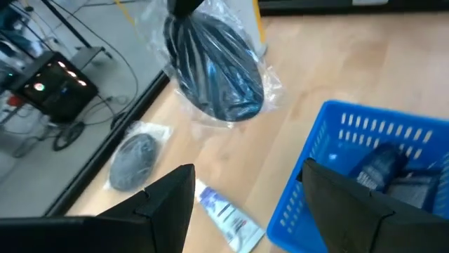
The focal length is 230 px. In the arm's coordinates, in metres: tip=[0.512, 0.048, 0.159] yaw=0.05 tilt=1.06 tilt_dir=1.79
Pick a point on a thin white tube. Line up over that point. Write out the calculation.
Thin white tube: at (226, 218)
Where the gripper would land: (275, 227)
Offset right in the picture: about -0.057 m
Offset up in the picture: about 0.026 m
Picture right, in the arm's axes = (cos(yaw), sin(yaw)) = (cos(0.05), sin(0.05)) = (0.999, 0.050)
Picture up, in the arm's axes = (-sin(yaw), cos(yaw)) = (-0.050, 0.999)
Move = offset right * picture right + offset up * picture up = -0.057 * (0.999, 0.050) + 0.026 * (-0.050, 0.999) = (-0.058, 0.023) m
New position = tip + move = (0.512, 0.048) + (-0.058, 0.023) = (0.454, 0.071) m
Length of the move = sqrt((-0.058)^2 + 0.023^2) = 0.062 m
Lined up to begin with (within 0.02 m)? 0.062 >= 0.02, so no
